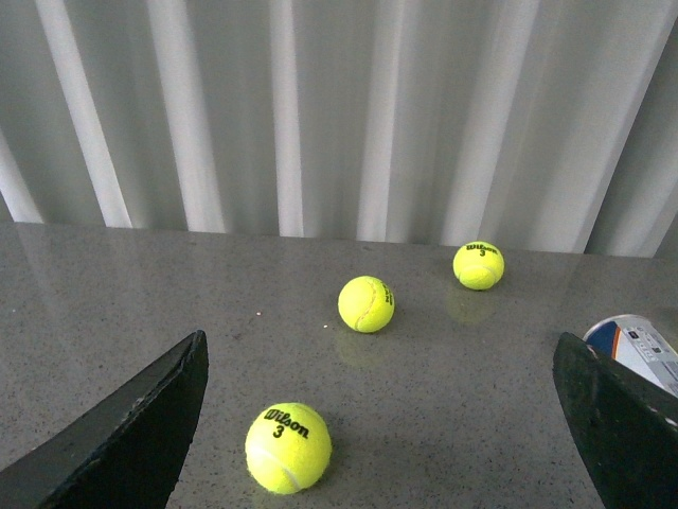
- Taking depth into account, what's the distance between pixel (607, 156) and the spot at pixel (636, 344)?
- 34.8 cm
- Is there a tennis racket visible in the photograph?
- No, there is not.
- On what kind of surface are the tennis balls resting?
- They are resting on a smooth, dark grey speckled surface.
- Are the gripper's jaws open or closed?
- The gripper's jaws are open.
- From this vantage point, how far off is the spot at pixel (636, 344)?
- 38.5 cm
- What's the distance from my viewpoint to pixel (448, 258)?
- 69.1 cm
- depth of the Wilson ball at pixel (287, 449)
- 31.5 cm
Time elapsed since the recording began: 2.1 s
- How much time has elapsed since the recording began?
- The elapsed time since the recording began is 2.1 s.
